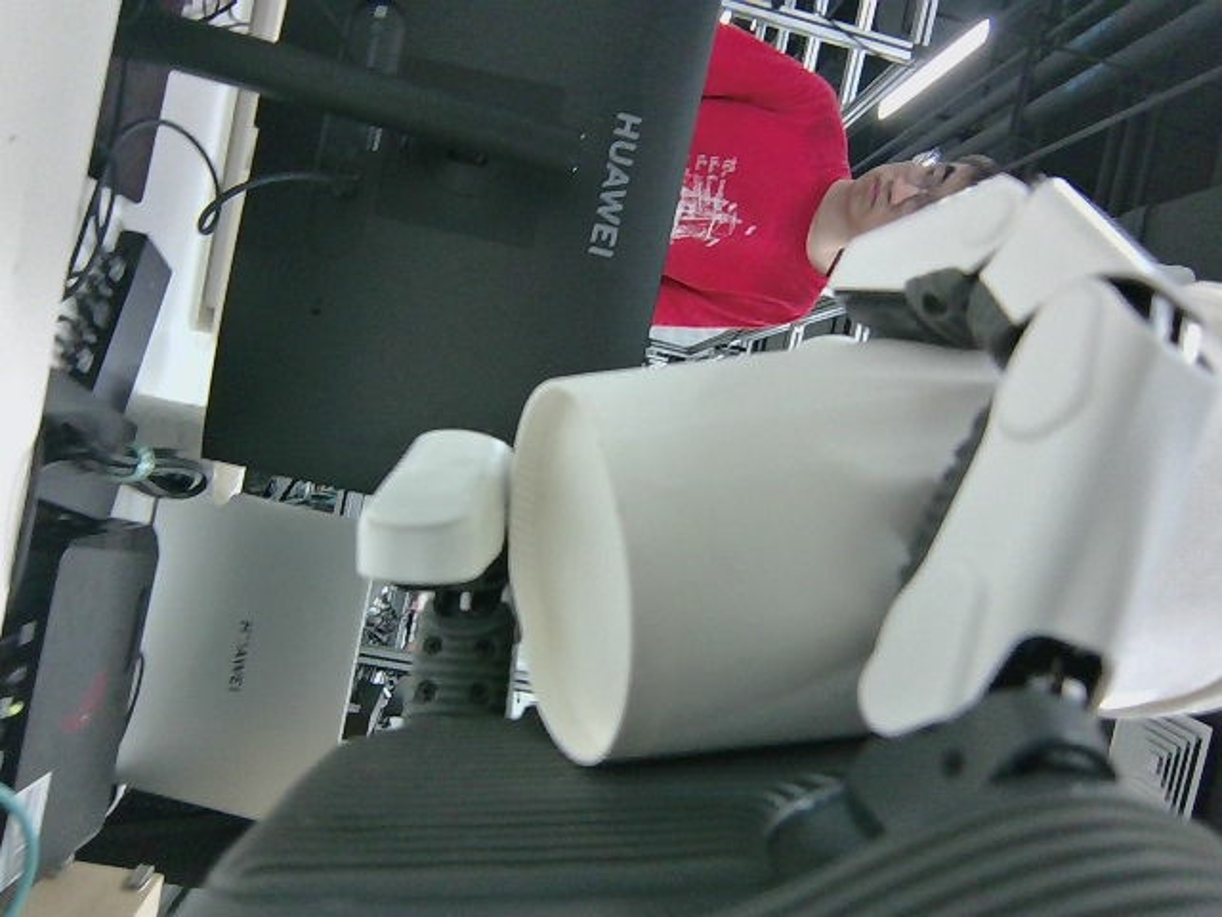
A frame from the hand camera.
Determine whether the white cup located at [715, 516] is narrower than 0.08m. yes
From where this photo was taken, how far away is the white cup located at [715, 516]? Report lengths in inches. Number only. 4.4
